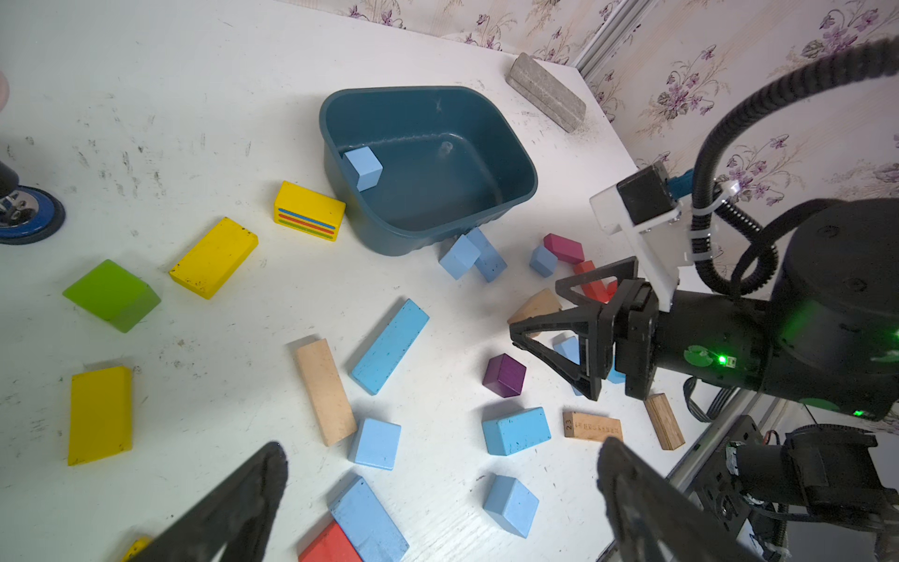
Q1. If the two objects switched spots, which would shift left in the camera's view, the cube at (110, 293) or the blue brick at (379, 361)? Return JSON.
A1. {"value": "the blue brick"}

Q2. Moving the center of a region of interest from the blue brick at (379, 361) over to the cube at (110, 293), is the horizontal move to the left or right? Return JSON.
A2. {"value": "left"}

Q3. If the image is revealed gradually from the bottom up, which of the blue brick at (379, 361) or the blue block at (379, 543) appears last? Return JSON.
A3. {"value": "the blue brick"}

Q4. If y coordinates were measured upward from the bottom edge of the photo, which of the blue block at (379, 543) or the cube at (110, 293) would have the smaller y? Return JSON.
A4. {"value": "the blue block"}

